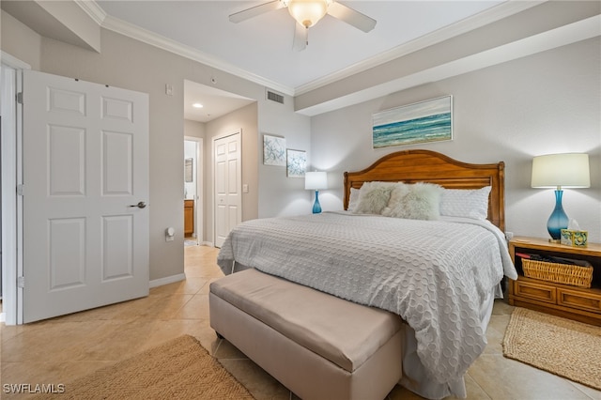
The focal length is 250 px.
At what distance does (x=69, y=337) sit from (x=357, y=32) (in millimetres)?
3777

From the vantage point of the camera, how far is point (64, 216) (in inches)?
85.7

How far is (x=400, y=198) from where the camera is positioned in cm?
280

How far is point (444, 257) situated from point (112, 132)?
2948mm

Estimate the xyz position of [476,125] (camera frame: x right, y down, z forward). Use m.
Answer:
(2.06, -0.87, 2.93)

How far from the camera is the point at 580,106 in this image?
2.31 metres

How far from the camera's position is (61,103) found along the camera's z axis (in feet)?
7.11

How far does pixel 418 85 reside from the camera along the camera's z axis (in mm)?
3359

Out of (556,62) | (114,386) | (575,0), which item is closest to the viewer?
(114,386)

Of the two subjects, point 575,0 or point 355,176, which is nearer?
point 575,0

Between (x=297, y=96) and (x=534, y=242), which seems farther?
(x=297, y=96)

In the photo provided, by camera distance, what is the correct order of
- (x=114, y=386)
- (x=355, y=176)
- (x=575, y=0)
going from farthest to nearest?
(x=355, y=176), (x=575, y=0), (x=114, y=386)

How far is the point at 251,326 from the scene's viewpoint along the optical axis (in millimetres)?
1425

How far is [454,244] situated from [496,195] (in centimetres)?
175

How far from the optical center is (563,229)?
2178 millimetres

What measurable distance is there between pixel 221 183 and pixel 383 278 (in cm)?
398

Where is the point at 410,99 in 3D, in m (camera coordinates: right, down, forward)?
(1.52, -1.39, 3.44)

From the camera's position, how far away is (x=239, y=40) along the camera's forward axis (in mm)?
2879

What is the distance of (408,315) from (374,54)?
10.4ft

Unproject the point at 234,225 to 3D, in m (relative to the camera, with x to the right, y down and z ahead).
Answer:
(-1.16, 0.45, 4.40)

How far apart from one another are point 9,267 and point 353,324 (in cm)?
274

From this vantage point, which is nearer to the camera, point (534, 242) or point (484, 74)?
point (534, 242)

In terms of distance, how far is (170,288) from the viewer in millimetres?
2809
